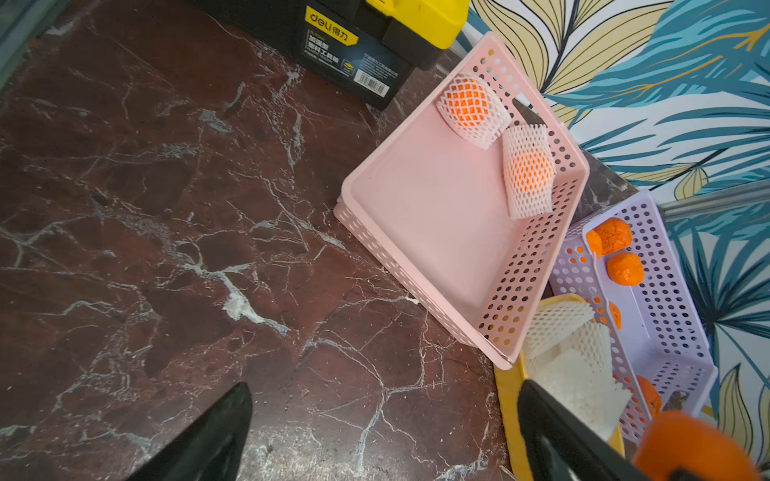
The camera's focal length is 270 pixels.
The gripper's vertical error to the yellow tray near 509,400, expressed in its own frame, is 243mm down.
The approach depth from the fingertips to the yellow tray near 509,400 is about 161mm.
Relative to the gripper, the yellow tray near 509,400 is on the right.
